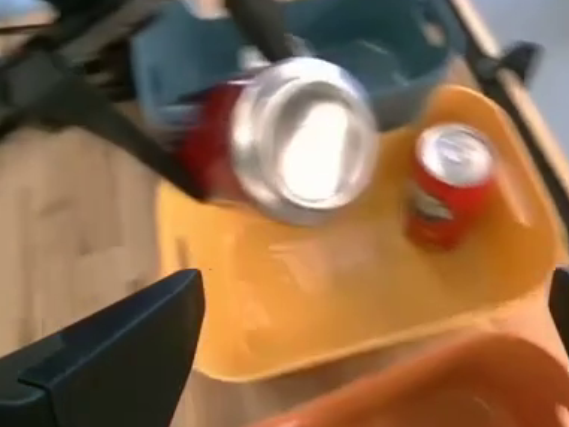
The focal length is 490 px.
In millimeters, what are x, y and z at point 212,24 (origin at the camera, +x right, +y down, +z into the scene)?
(-73, -197, 512)

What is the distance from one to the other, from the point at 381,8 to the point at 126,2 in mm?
370

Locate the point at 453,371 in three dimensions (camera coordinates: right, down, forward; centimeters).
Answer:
(12.7, 11.9, 35.4)

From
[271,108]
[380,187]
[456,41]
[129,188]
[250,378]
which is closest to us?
[271,108]

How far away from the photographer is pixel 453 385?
0.385 m

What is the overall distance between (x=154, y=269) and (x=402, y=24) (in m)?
0.349

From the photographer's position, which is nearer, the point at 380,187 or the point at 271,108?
the point at 271,108

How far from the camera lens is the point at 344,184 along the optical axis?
191mm

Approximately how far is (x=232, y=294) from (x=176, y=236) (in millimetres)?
98

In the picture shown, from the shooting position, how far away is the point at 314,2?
52.6 centimetres

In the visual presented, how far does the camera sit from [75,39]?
199 millimetres

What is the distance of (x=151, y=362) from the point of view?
3.38 inches

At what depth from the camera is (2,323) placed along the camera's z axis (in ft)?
1.578

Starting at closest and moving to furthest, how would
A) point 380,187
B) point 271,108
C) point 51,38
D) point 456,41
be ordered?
point 271,108
point 51,38
point 456,41
point 380,187

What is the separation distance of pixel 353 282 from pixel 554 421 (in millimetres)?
195

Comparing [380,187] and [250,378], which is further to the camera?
[380,187]

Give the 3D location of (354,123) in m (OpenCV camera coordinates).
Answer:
(0.028, -0.036, 0.189)

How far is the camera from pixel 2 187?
54.9 cm

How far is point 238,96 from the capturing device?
0.186 metres

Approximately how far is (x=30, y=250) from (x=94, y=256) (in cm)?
6.8

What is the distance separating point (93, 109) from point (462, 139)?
0.259m

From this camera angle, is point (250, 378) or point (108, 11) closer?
point (108, 11)

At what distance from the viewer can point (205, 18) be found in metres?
0.507
